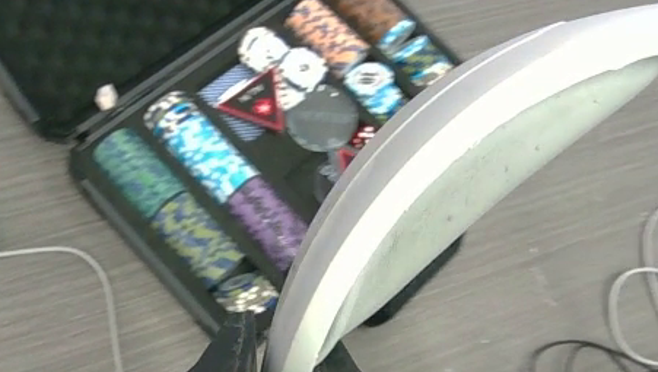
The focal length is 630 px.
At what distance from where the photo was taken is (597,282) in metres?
0.602

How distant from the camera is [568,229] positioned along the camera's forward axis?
24.30 inches

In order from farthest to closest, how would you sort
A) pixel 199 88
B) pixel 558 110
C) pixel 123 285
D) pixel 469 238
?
1. pixel 469 238
2. pixel 199 88
3. pixel 123 285
4. pixel 558 110

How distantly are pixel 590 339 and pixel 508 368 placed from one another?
0.290ft

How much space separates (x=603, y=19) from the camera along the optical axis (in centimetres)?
10.9

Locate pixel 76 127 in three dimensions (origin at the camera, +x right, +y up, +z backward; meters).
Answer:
(-0.194, 0.045, -0.480)

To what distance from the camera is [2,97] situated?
0.534 meters

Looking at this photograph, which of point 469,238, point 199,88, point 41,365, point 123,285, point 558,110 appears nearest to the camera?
point 558,110

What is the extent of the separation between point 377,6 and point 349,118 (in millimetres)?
112

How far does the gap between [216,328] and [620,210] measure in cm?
42.2

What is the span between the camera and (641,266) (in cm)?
62.1

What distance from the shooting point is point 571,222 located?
62.1 centimetres

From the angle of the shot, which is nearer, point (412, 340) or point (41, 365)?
point (41, 365)

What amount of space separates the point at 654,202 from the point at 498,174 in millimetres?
601

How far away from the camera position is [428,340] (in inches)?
21.28

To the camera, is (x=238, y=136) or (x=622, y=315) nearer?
(x=238, y=136)

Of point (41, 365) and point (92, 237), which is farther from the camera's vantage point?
point (92, 237)

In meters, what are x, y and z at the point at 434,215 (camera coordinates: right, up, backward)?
(0.021, -0.006, -0.127)

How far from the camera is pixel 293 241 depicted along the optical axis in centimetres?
47.5

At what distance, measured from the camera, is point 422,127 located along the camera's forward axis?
10.9 cm

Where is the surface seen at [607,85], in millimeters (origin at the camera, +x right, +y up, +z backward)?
(51, 18, -122)

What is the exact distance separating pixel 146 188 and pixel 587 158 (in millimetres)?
438

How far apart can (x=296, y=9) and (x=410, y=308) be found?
277 mm
